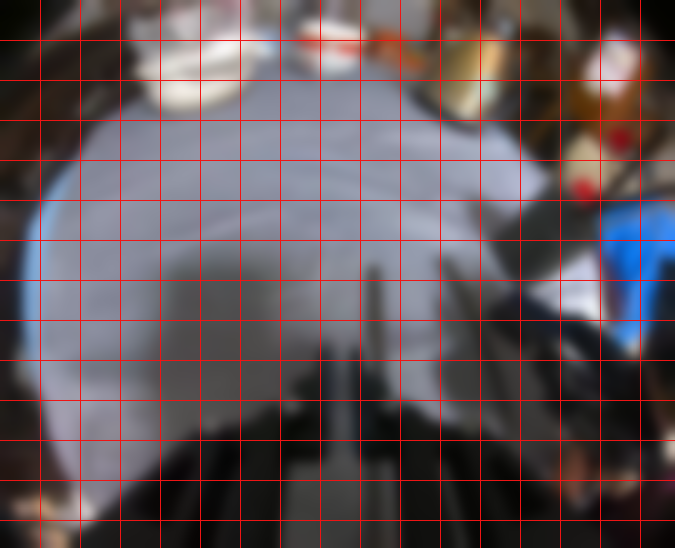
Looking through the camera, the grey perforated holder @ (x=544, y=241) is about 0.168 m away.
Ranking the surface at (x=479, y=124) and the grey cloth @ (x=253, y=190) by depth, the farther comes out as the surface at (x=479, y=124).
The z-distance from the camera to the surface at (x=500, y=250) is 0.223 m.
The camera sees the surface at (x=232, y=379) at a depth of 0.137 m.
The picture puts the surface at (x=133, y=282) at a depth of 0.145 m.
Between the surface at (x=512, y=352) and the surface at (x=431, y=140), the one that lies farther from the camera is the surface at (x=431, y=140).
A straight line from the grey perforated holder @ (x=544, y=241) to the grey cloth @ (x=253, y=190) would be 0.256 m long.
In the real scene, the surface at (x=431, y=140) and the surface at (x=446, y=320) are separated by 0.269 m, point to point.
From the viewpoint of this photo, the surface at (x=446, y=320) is 0.183 m away.
